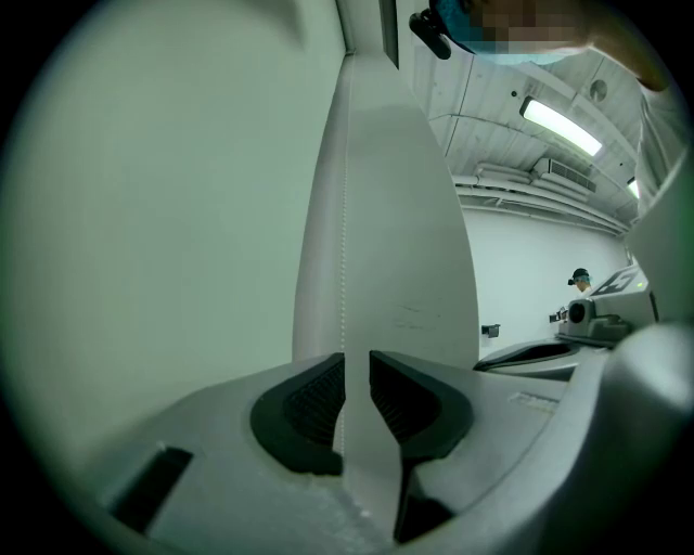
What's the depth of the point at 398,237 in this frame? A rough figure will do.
Approximately 181 mm.

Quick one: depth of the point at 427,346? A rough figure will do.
Estimated at 150 mm.

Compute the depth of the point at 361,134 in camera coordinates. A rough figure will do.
234 mm from the camera.

